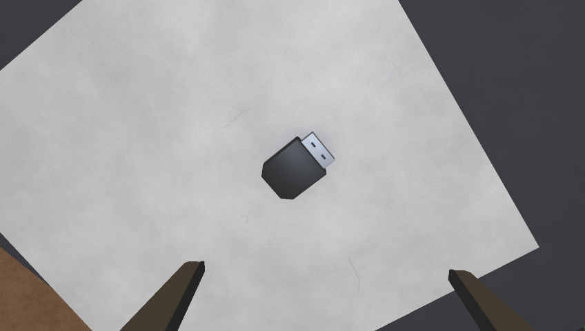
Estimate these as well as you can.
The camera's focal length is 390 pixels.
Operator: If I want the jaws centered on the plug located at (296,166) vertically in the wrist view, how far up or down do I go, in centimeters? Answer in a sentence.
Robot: The tool-frame vertical offset from the gripper line to the plug located at (296,166) comes out to 0.8 cm up.
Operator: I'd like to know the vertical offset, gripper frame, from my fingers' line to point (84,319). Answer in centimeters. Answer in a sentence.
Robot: In the wrist view, the vertical jog that puts the tool tip in line with point (84,319) is 11.8 cm down.
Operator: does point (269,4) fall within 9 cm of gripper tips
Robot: Nope.
